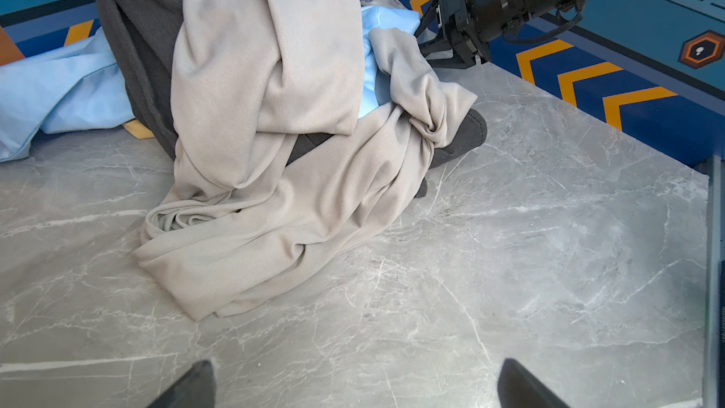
If the light blue cloth at (384, 18) stays put, does the gripper need to shift left to align with it?
[1] No
[2] Yes
[1] No
Please say whether the light grey garment at (253, 220) appears left or right of the light blue cloth at (384, 18) in the photo.
[1] left
[2] right
[1] left
If the light blue cloth at (384, 18) is your reference, is the light grey garment at (253, 220) up or down in this image?
[1] up
[2] down
[2] down
